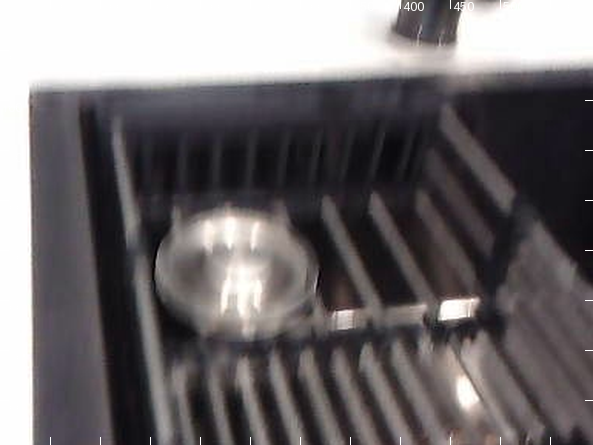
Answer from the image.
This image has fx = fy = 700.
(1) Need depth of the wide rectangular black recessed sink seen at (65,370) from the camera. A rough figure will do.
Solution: 24cm
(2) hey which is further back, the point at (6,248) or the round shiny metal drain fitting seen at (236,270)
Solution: the round shiny metal drain fitting seen at (236,270)
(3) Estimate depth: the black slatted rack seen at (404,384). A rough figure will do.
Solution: 34cm
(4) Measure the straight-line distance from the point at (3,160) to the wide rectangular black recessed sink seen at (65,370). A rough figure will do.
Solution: 14cm
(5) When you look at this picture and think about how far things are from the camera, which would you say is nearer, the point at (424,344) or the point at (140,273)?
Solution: the point at (140,273)
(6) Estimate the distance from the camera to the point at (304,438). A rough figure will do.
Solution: 31cm
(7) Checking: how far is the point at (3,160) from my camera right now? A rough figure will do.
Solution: 33cm
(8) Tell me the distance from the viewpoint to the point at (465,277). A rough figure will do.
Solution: 40cm
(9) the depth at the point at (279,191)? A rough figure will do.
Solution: 43cm
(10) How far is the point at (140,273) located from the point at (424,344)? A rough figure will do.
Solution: 15cm
